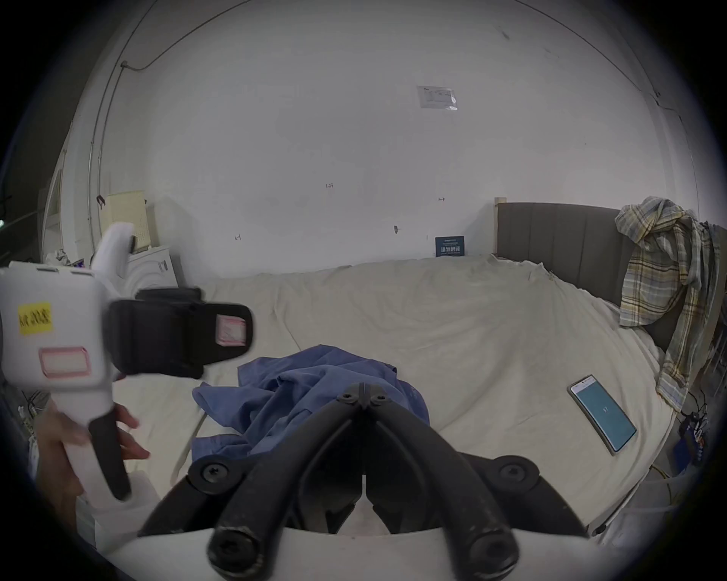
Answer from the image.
Q: What's the camera depth reading for the point at column 448, row 407 (inches)? Roughly is fine. Just the number.
A: 11
Q: What distance separates the point at column 543, row 323 from the camera (inches)? Roughly is fine. Just the number.
A: 16
Q: nearer the camera? the point at column 389, row 123 or the point at column 390, row 314
A: point at column 390, row 314
Q: which one closer to camera, the point at column 321, row 202 or the point at column 272, row 287?
A: point at column 272, row 287
Q: How far off is the point at column 321, row 202 from the point at column 239, row 137 (inches)? Roughly is fine. Just the number.
A: 29
